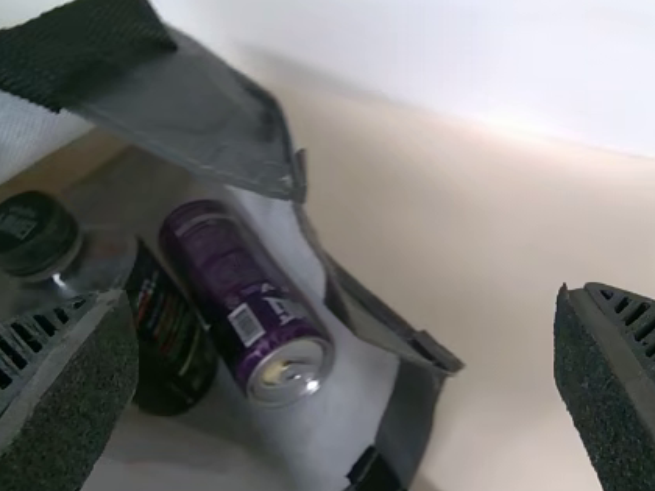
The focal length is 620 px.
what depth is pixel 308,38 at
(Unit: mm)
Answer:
529 millimetres
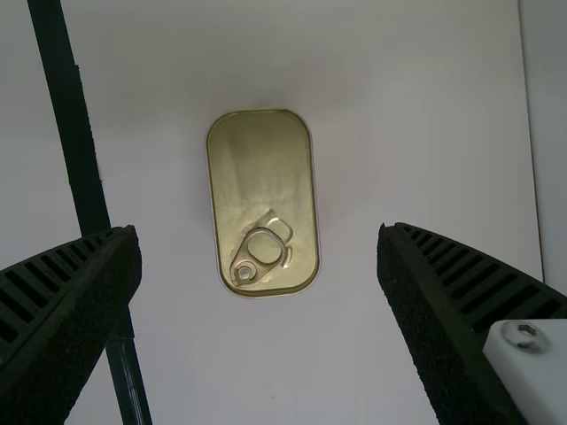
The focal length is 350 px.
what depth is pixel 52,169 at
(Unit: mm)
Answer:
216 millimetres
